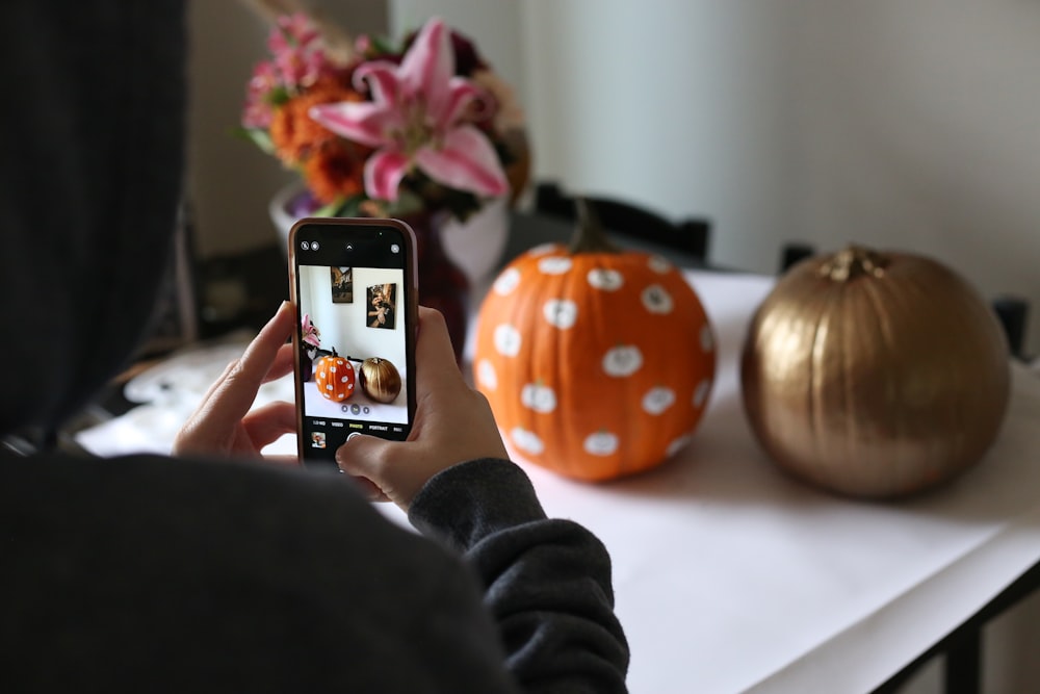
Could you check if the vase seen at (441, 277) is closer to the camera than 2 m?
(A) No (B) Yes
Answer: (B) Yes
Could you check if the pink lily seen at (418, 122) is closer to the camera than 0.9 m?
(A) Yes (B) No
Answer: (B) No
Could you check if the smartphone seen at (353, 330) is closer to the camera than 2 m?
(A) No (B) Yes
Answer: (B) Yes
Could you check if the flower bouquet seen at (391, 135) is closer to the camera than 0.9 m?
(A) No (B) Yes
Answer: (A) No
